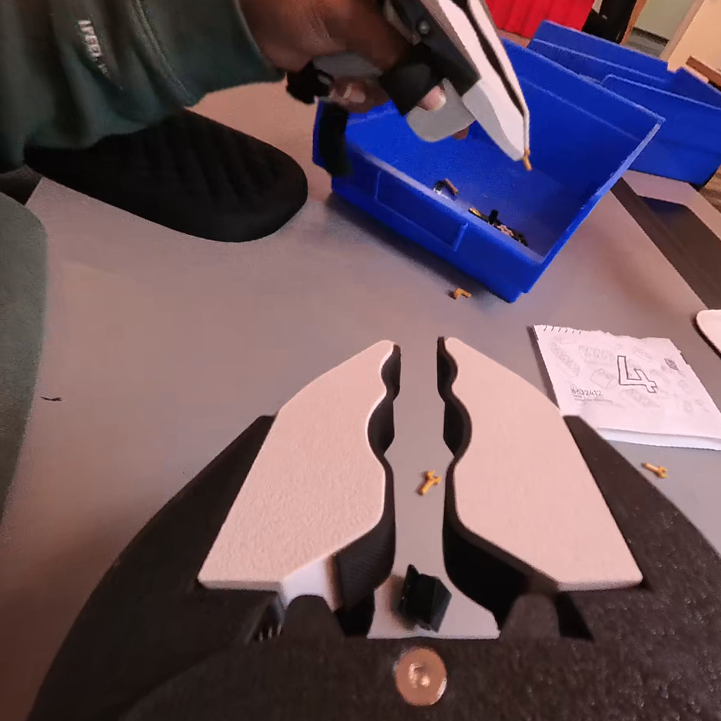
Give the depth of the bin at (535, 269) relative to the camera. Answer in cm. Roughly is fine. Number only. 29
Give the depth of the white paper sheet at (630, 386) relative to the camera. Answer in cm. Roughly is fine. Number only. 28
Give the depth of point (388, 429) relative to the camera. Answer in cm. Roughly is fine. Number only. 11
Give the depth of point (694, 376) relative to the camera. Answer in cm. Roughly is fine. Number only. 31
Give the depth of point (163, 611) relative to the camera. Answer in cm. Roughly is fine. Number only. 6
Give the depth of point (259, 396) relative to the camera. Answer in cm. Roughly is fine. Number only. 24
